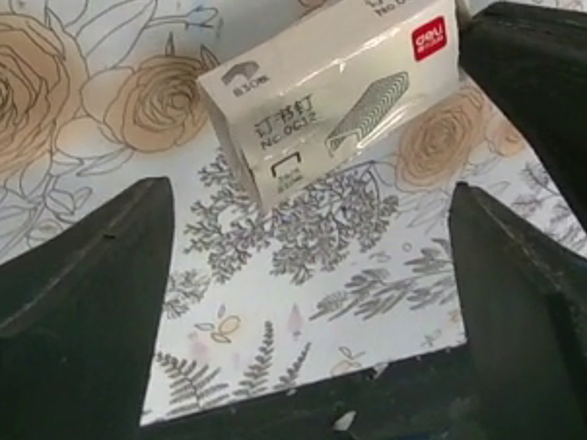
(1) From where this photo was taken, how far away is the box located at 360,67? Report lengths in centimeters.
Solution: 15.5 cm
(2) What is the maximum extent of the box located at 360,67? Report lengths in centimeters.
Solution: 6.1 cm
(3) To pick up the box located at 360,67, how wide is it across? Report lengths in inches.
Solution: 1.2 in
